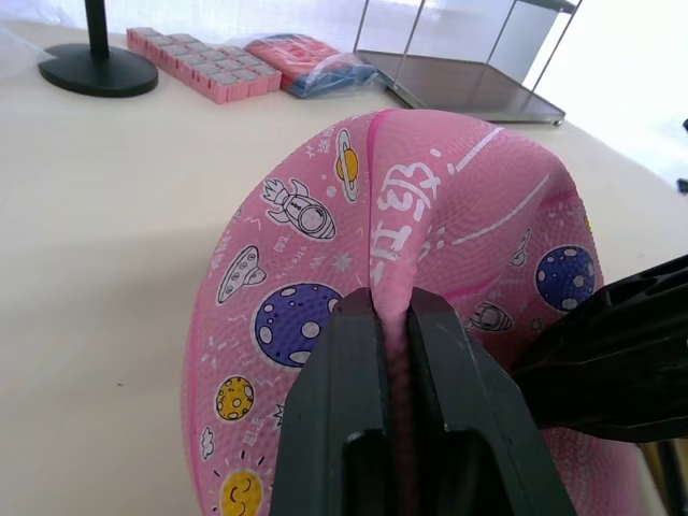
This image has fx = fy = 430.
1. What's the depth of the spot at (x=493, y=173) in this frame?
0.11 metres
2. What's the depth of the spot at (x=471, y=217) in this frame?
0.11 metres
3. What's the depth of the spot at (x=253, y=446) in this frame?
0.10 metres
4. What's the depth of the spot at (x=362, y=329) in this frame?
0.07 metres
5. What's the depth of the spot at (x=241, y=298) in this frame?
0.12 metres
6. What's the depth of the spot at (x=384, y=270) in this frame?
0.09 metres
7. How far from the camera would you say the spot at (x=30, y=44) is?
0.42 metres
